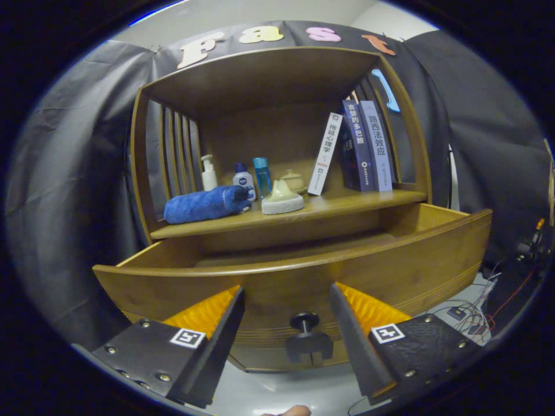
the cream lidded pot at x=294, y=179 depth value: 20 inches
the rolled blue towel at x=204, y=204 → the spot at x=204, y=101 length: 15 inches
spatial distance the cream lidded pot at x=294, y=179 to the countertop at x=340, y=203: 9 inches
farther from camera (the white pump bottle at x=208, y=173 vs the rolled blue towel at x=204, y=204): The white pump bottle
